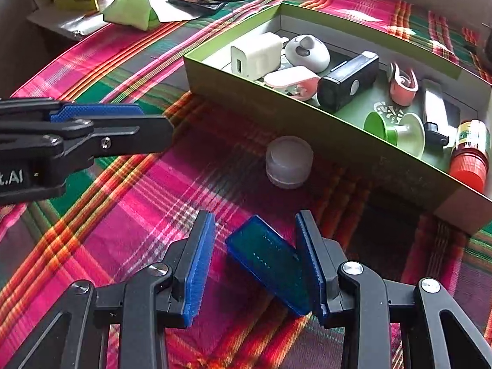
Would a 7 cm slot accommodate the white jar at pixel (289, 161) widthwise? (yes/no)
yes
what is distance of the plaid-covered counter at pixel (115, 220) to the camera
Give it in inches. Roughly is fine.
6 in
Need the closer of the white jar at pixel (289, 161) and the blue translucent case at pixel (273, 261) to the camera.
the blue translucent case
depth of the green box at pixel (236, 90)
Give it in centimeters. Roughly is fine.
18 cm
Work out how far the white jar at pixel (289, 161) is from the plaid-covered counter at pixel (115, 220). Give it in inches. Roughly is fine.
4 in
